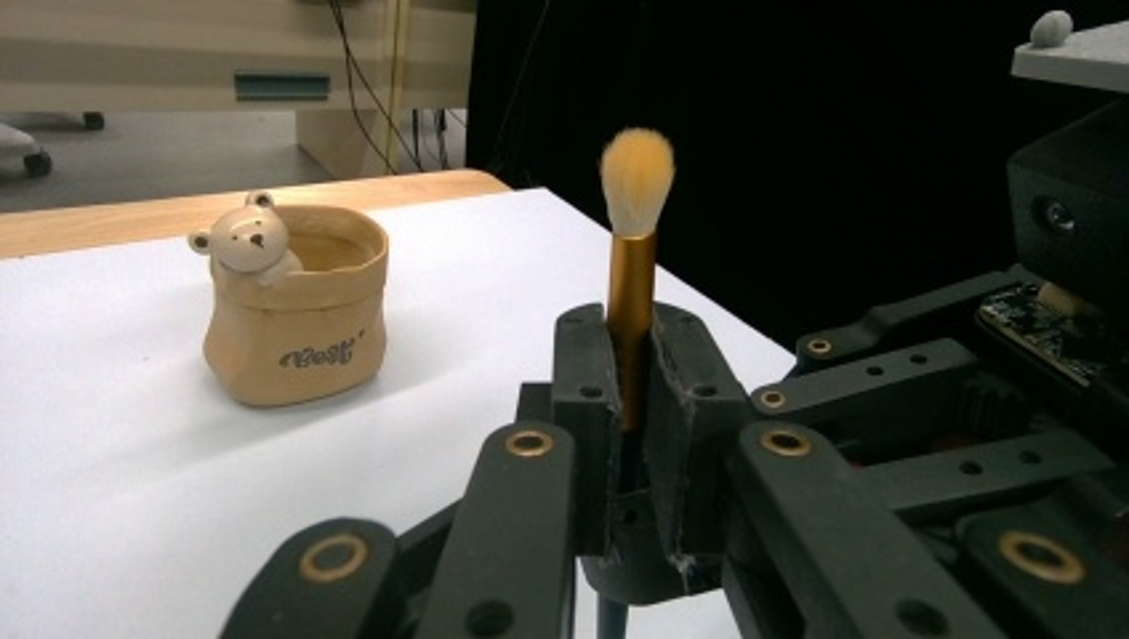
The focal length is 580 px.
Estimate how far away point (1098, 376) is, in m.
0.11
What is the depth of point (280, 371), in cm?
26.5
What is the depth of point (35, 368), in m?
0.27
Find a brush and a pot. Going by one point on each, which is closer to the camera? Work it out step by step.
Brush: at (632, 286), depth: about 9.5 cm
Pot: at (294, 320), depth: about 25.5 cm
Depths: 9.5 < 25.5
Closer to the camera: brush
